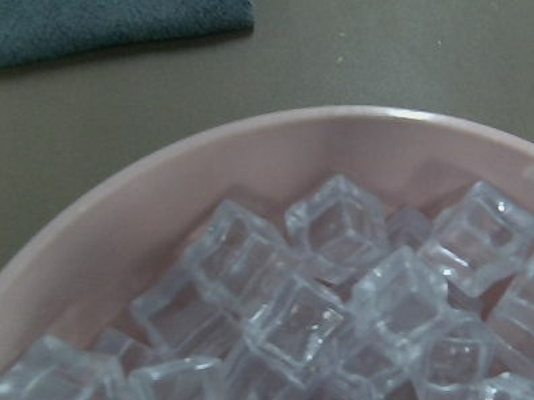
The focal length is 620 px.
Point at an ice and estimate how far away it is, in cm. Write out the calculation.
Pixel: (479, 243)
Opposite edges: (447, 279), (511, 201)
Size in the image = sqrt((511 - 447)^2 + (279 - 201)^2) = 101 px
Actual size ≈ 2.8 cm
Depth = focal length * actual size / size in the image = 620 * 2.8 / 101 = 17.2 cm
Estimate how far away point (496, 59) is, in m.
0.28
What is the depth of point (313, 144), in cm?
16.5
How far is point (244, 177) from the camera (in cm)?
17.0
